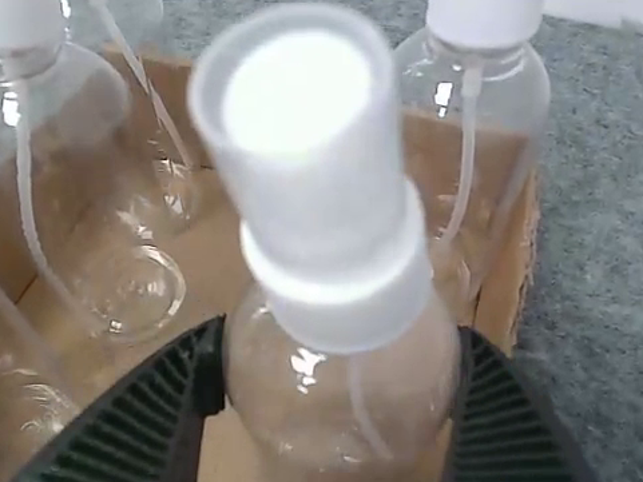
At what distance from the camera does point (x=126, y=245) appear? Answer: Looks like 22.6 cm.
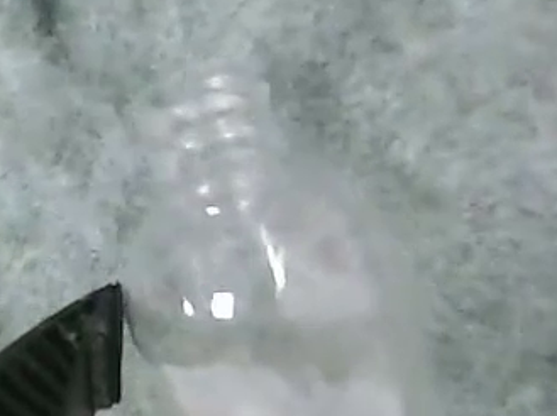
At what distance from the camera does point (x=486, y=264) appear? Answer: Looks like 13.7 cm.
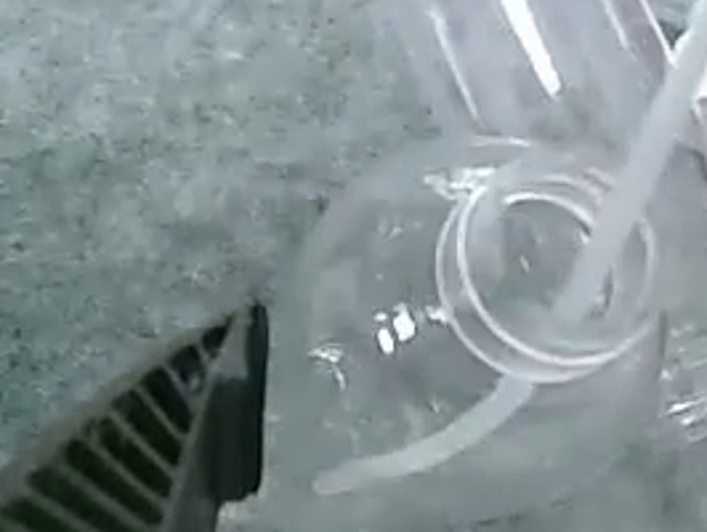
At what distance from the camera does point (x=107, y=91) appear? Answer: Looks like 22.1 cm.
